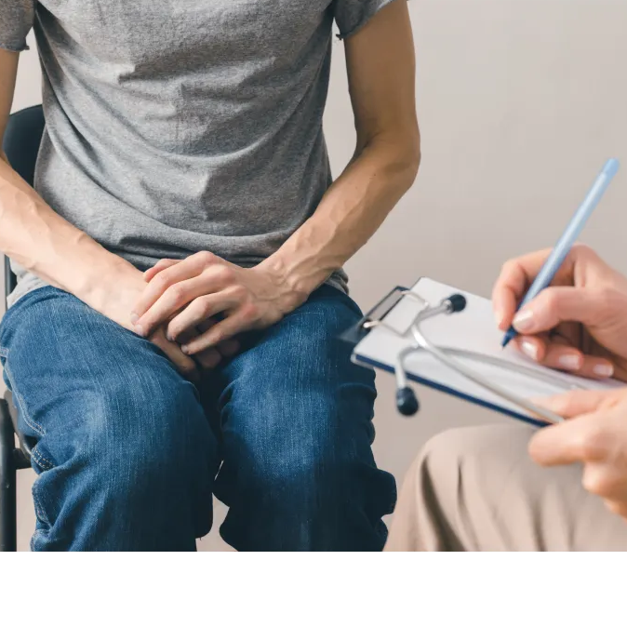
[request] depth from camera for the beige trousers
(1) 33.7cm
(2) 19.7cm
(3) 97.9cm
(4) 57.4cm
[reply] (3) 97.9cm
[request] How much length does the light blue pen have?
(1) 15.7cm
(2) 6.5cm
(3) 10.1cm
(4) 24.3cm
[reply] (1) 15.7cm
